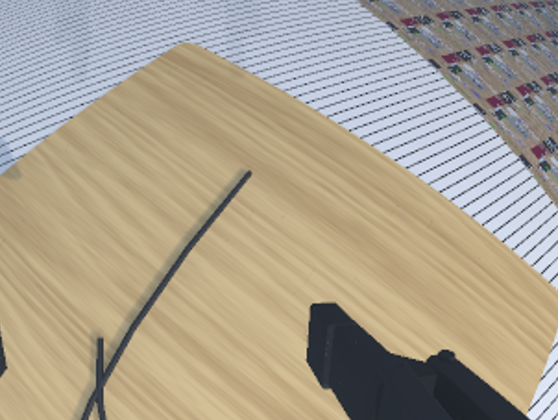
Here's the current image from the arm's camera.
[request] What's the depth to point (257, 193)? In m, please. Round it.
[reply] In camera coordinates, point (257, 193) has a depth of 0.32 metres.
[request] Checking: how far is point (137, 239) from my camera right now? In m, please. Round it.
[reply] The distance between the camera and point (137, 239) comes out to 0.28 metres.
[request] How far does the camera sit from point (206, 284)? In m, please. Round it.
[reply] The z-distance from the camera to point (206, 284) is 0.27 metres.
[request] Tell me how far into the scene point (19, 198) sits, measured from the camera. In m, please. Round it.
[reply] The camera is separated from point (19, 198) by 0.28 metres.
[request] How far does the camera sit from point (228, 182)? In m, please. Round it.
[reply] The z-distance from the camera to point (228, 182) is 0.32 metres.
